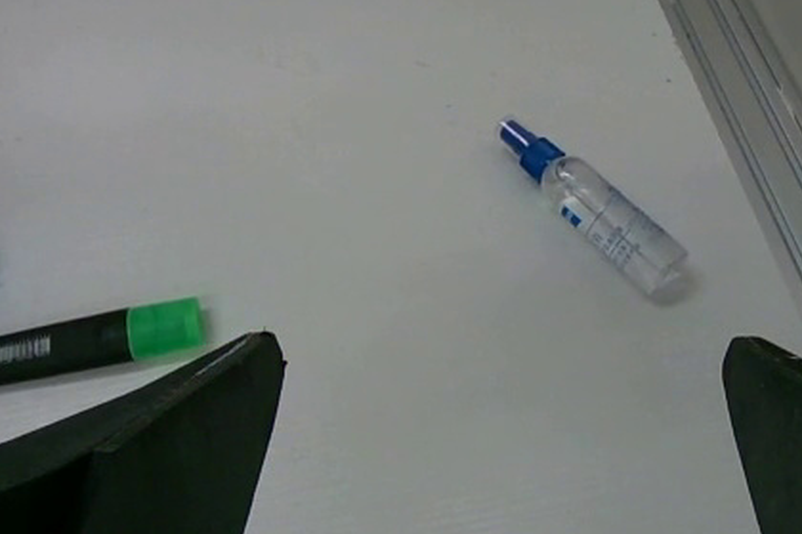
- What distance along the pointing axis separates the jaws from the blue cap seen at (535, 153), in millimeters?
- around 238 mm
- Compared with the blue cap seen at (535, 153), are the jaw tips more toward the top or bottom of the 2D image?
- bottom
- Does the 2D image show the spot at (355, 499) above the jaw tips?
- no
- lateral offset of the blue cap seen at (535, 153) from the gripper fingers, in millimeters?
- right by 20 mm
